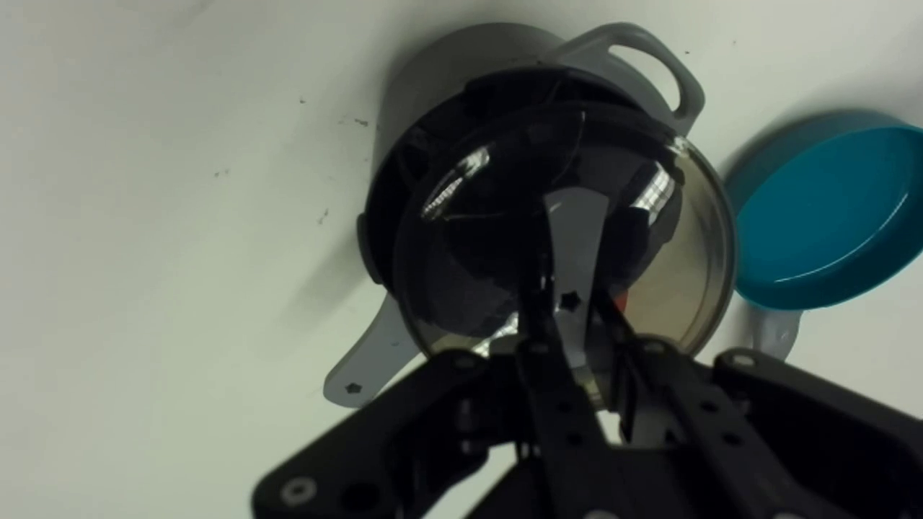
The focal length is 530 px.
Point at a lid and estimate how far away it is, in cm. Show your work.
Pixel: (479, 222)
Opposite edges: (399, 227), (732, 227)
Apparent size = 732 - 399 = 333 px
Real size: about 10.6 cm
Depth = focal length * real size / apparent size = 530 * 10.6 / 333 = 16.9 cm
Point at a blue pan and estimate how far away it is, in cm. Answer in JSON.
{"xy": [825, 188], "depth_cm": 29.1}
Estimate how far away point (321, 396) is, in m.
0.367
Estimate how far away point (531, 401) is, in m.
0.099
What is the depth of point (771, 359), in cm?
12.1
